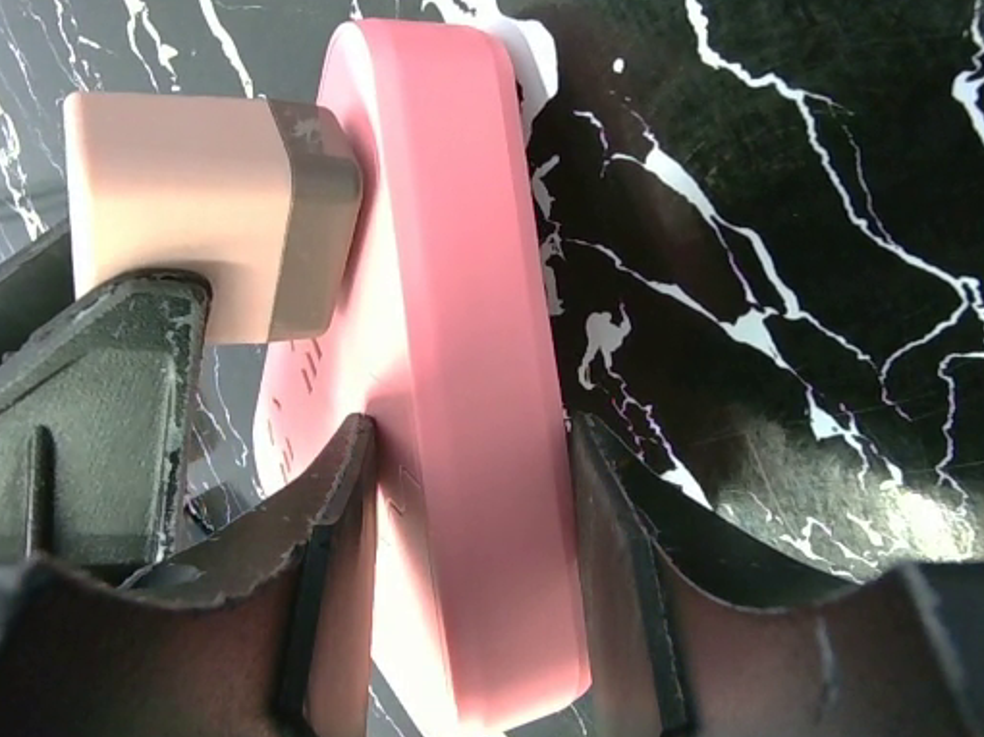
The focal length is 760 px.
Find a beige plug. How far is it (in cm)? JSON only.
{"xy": [224, 190], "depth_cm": 11.8}
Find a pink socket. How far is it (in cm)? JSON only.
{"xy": [435, 346], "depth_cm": 12.7}
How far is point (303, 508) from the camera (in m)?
0.097
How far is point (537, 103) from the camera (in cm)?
15.3
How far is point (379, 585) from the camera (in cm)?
15.6
